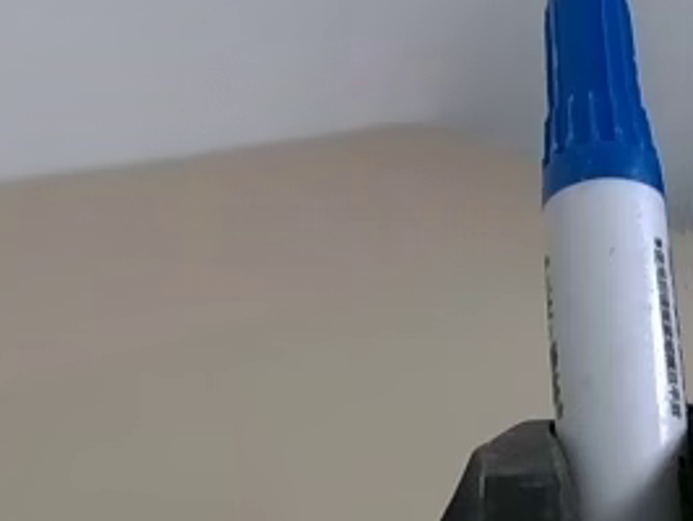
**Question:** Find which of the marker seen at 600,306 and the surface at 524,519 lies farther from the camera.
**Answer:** The marker seen at 600,306

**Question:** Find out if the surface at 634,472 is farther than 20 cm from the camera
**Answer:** No

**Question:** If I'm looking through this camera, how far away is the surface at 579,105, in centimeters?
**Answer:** 11.3 cm

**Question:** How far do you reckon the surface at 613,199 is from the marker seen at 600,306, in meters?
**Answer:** 0.013 m

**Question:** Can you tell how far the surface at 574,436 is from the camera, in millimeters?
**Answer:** 90 mm

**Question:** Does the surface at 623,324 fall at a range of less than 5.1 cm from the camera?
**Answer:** No

